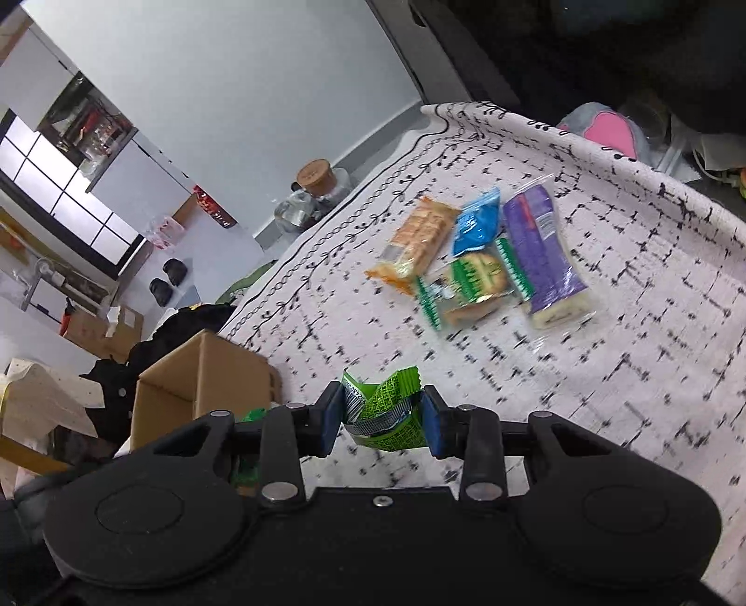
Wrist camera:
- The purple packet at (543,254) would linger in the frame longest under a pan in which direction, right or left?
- Right
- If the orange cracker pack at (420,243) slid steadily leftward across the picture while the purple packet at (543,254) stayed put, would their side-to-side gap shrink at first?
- No
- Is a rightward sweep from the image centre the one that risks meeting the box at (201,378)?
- No
